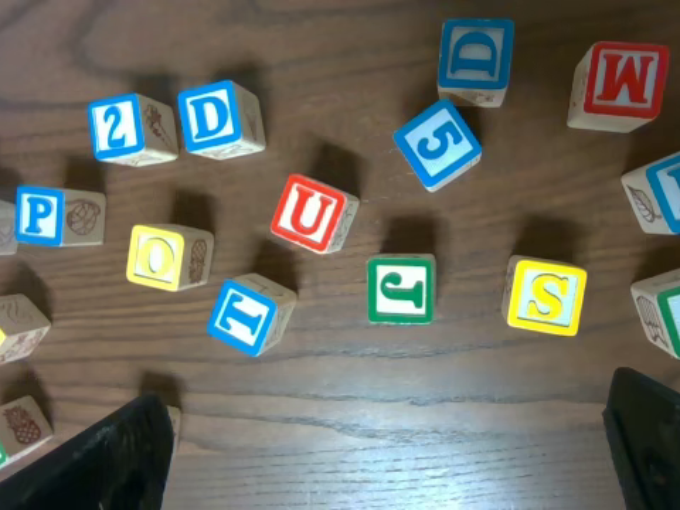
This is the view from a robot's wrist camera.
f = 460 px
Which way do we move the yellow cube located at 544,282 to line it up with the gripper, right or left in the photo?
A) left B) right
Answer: A)
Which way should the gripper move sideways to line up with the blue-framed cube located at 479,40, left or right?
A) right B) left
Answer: A)
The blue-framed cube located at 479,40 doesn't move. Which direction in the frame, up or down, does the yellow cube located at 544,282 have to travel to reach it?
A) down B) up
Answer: B)
